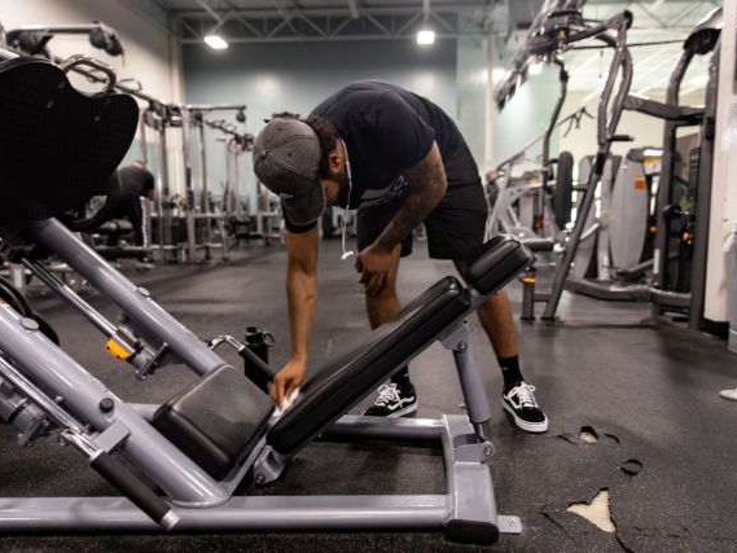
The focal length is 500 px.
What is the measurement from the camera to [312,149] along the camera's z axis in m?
1.10

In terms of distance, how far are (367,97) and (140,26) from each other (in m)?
9.94

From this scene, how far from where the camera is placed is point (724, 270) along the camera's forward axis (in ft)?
8.05

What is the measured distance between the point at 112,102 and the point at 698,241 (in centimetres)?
276

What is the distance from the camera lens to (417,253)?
25.1ft

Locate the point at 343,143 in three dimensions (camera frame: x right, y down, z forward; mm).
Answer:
(-60, -329, 1236)

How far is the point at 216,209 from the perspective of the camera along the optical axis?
846 centimetres

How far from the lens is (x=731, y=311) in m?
2.33

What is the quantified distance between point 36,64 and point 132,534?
90 cm

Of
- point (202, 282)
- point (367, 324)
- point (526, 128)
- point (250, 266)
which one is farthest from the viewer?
point (526, 128)

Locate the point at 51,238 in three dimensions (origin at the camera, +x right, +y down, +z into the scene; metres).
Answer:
(-0.82, -0.10, 1.31)

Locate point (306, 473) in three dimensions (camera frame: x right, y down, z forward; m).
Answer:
(-0.15, 0.49, 1.25)

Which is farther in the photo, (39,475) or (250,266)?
(250,266)

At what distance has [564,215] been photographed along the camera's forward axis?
12.8 feet

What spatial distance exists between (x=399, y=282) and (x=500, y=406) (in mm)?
2911

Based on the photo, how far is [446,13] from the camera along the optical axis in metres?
10.1

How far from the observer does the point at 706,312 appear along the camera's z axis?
2.61 metres

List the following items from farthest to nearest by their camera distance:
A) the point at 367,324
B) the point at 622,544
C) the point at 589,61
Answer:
the point at 589,61 > the point at 367,324 > the point at 622,544

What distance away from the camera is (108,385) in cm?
195

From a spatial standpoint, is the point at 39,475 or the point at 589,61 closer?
the point at 39,475

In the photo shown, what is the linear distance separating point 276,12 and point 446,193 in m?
10.1

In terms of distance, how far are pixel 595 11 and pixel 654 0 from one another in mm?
928
